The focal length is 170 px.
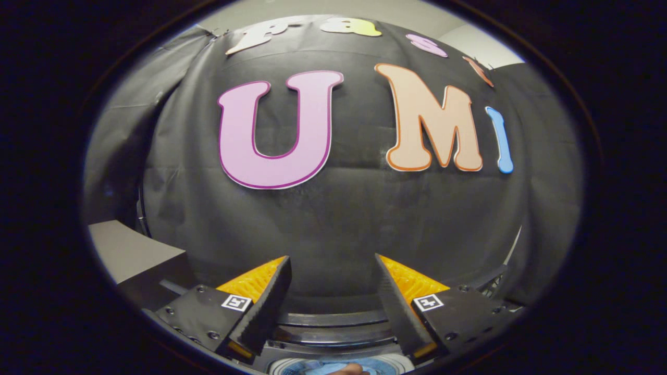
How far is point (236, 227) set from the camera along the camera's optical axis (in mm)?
277

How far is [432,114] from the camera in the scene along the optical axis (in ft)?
0.799

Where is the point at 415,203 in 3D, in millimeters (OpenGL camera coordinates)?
(135, -19, -276)

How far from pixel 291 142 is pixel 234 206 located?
16.7 centimetres

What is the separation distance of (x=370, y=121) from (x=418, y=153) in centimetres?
10.2

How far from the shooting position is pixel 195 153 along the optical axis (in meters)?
0.254

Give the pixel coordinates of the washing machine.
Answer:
[334,319]

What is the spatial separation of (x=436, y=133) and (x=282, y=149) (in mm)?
268

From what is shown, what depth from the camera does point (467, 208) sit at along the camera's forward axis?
0.284 m

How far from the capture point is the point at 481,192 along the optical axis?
0.929 ft

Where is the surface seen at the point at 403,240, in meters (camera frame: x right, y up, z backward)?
(0.120, -0.098, -0.288)

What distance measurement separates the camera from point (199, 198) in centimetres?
26.7

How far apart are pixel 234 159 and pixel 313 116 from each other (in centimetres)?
16.1

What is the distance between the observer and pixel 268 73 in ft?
0.759

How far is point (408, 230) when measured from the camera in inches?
11.20
